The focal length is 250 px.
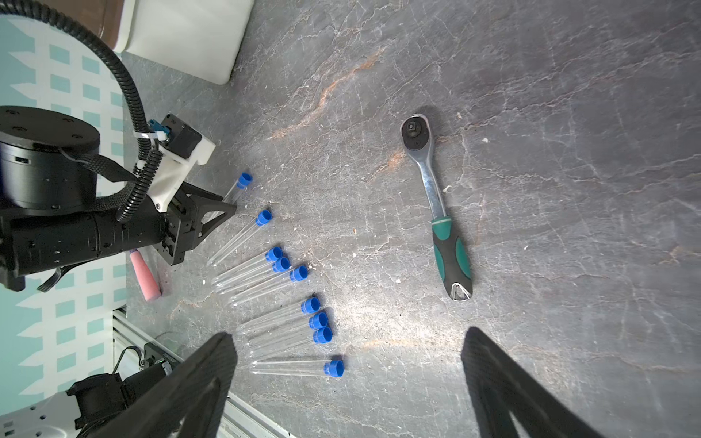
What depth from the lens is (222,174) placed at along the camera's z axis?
38.6cm

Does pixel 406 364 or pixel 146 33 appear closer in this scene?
pixel 406 364

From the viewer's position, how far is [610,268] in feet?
0.548

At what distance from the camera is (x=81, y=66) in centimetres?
57.8

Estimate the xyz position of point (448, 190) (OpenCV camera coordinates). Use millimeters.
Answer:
(91, -18, 218)

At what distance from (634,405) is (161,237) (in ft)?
1.436

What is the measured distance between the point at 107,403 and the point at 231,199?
0.359 metres

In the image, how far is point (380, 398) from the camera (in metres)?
0.257

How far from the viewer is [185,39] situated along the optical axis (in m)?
0.294

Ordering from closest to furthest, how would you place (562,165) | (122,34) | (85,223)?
1. (562,165)
2. (85,223)
3. (122,34)

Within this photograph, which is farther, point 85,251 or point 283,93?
point 283,93

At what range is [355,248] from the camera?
0.877ft

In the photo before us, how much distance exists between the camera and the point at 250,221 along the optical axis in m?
0.355

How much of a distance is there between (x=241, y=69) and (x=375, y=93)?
0.733 feet

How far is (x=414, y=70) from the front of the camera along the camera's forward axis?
9.04 inches

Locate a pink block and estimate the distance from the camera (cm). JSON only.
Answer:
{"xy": [144, 273], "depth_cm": 49.5}

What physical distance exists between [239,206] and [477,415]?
35.4cm

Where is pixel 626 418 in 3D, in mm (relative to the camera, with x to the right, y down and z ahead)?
(189, 129, 165)
